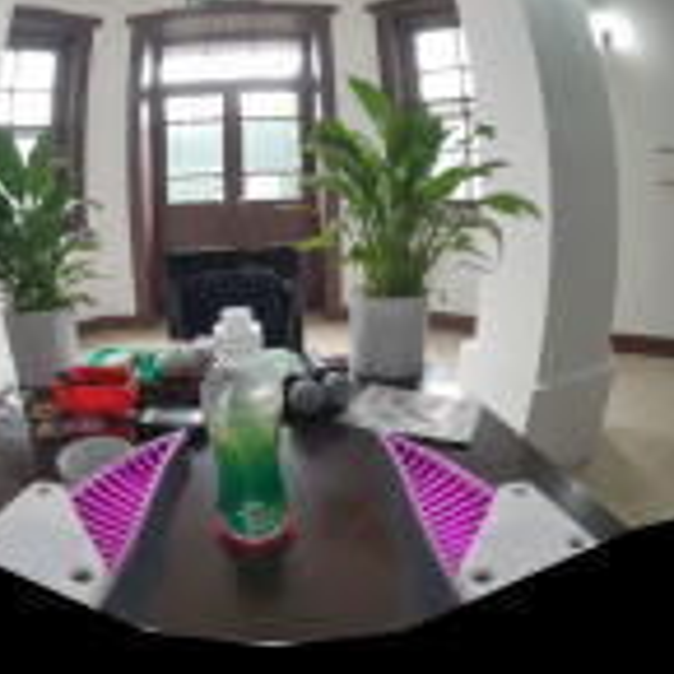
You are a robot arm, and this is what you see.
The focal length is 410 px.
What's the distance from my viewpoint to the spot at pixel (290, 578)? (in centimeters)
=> It's roughly 32.1 cm from the lens.
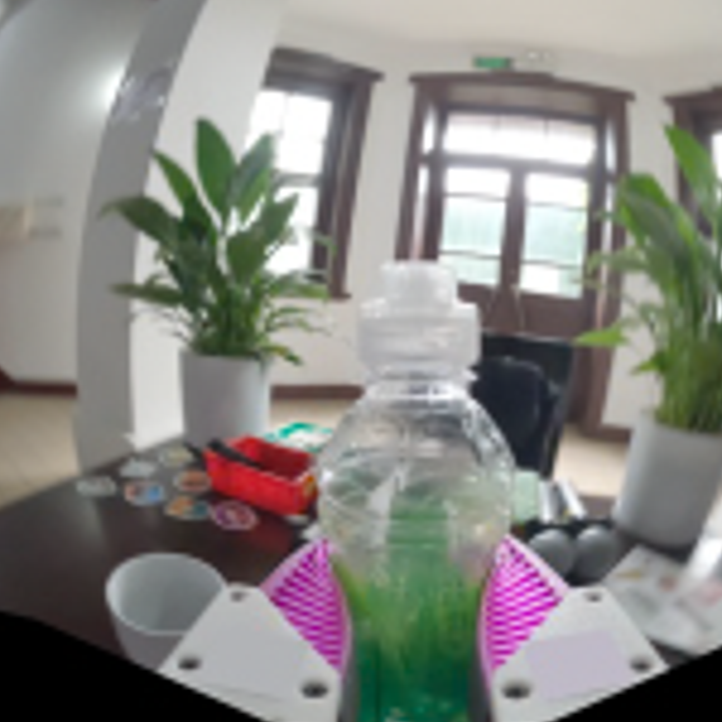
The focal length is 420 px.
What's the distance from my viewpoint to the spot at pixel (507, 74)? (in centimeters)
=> It's roughly 270.7 cm from the lens.
